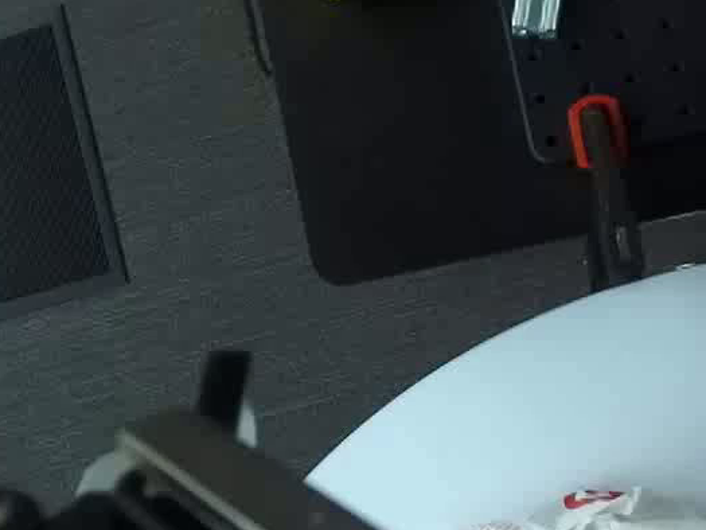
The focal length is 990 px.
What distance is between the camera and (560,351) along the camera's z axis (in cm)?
65.3

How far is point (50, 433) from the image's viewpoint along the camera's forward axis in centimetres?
160.4

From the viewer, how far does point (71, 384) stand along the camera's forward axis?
1594 millimetres

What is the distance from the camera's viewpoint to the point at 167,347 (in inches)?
61.44

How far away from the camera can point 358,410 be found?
1.500 meters

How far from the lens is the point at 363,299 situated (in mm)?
1492

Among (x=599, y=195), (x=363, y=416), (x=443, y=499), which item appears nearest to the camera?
(x=599, y=195)

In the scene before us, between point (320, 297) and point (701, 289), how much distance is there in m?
0.915

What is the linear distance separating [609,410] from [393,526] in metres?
0.164

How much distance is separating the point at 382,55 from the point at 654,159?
17.5cm

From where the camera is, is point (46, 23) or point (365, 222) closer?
point (365, 222)

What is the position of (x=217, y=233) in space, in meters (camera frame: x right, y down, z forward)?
(-0.213, -0.050, 1.538)

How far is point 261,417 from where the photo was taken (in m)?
1.533

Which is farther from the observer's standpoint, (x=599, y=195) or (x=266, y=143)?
(x=266, y=143)

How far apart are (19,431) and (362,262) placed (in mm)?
1172

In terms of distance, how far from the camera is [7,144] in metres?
1.603

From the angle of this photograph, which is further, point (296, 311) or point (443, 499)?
point (296, 311)

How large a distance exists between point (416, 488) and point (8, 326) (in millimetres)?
1122

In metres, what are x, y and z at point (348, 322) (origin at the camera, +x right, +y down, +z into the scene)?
(-0.007, 0.087, 1.499)

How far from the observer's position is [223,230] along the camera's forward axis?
1536 mm

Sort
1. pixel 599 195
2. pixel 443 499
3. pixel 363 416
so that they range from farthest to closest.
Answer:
pixel 363 416 > pixel 443 499 > pixel 599 195

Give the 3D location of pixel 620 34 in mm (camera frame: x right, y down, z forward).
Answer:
(155, -134, 572)

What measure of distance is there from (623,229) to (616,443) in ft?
0.557
